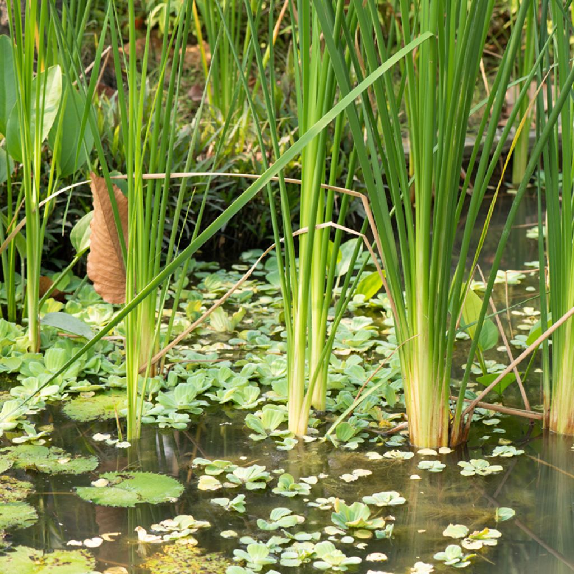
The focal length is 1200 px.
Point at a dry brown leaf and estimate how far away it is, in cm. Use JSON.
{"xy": [107, 242], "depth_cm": 210.1}
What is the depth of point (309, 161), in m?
1.83
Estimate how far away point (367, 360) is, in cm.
222.6
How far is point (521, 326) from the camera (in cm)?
238.6
